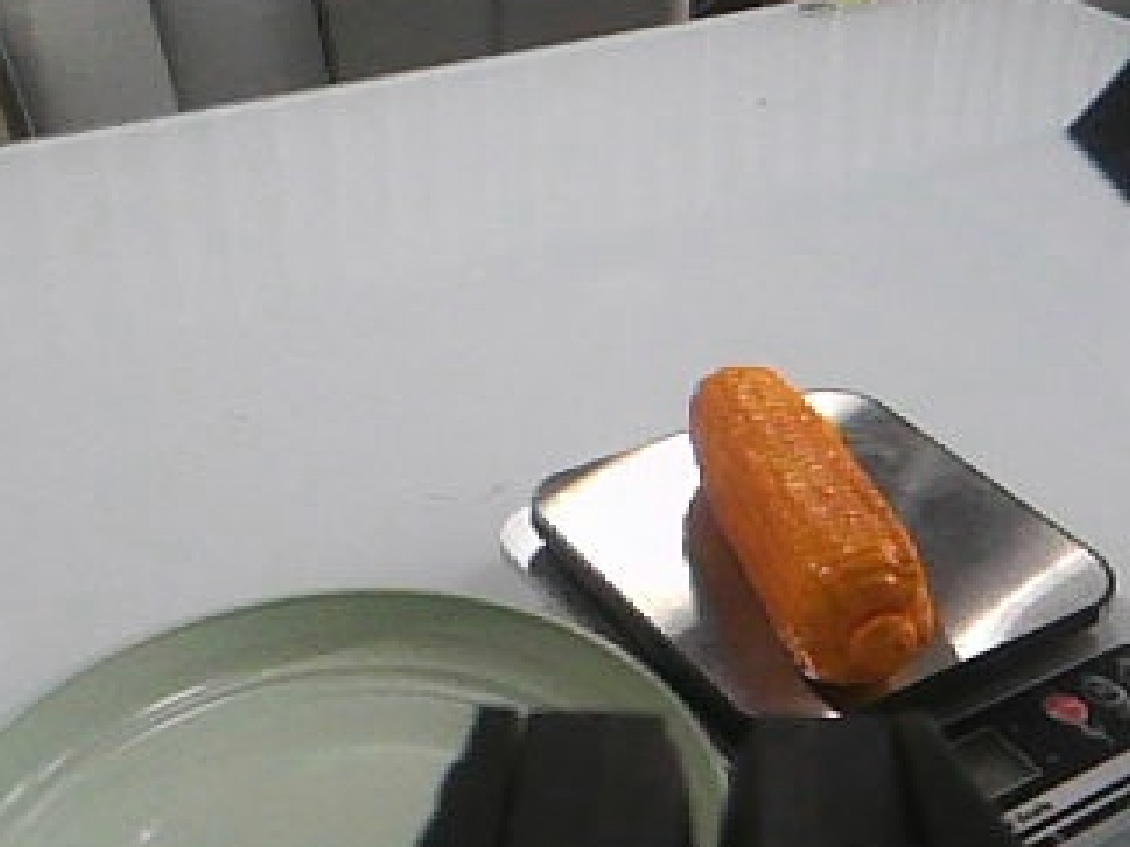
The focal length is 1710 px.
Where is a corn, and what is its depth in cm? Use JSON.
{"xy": [823, 544], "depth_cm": 44.6}
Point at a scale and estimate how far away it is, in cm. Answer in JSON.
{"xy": [1072, 715], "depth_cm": 47.3}
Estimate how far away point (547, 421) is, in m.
0.645
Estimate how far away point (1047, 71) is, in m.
1.005
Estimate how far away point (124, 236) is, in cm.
77.0
